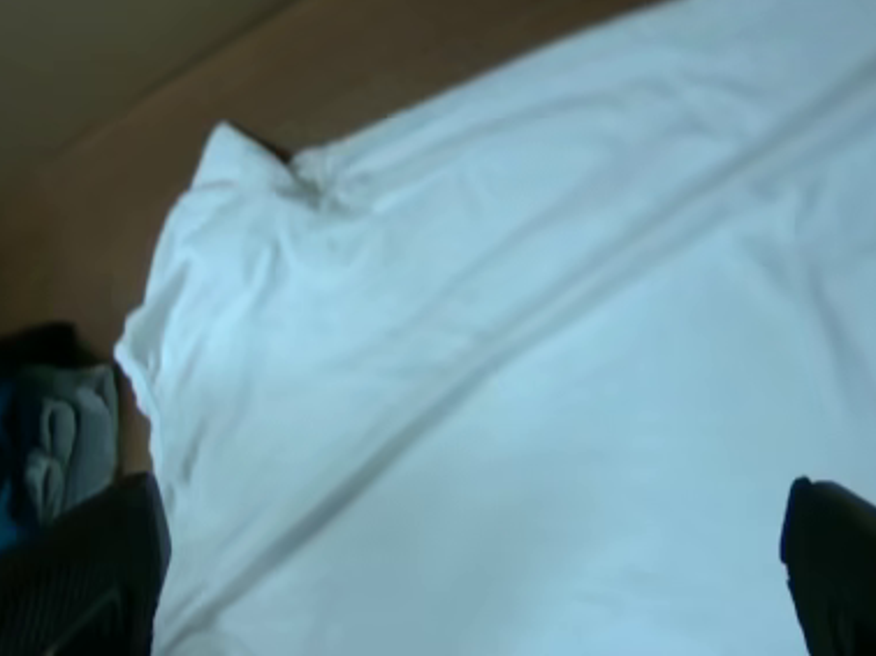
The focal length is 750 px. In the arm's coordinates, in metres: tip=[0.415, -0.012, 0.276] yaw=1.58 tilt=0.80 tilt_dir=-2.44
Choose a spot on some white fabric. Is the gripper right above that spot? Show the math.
White fabric: at (809, 235)
Where the gripper would land: (848, 404)
Offset right in the image ≈ -0.012 m
Offset up in the image ≈ 0.077 m
Image right, in the arm's axes = (cos(yaw), sin(yaw)) = (cos(1.58), sin(1.58)) = (-0.009, 1.000)
Image up, in the arm's axes = (-sin(yaw), cos(yaw)) = (-1.000, -0.009)
Move = offset right * image right + offset up * image up = -0.012 * (-0.009, 1.000) + 0.077 * (-1.000, -0.009) = (-0.077, -0.013) m
Goal = tip + move = (0.415, -0.012) + (-0.077, -0.013) = (0.338, -0.025) m
Distance to move = sqrt((-0.077)^2 + (-0.013)^2) = 0.078 m
Lined up (within 0.02 m)? 0.078 >= 0.02, so no
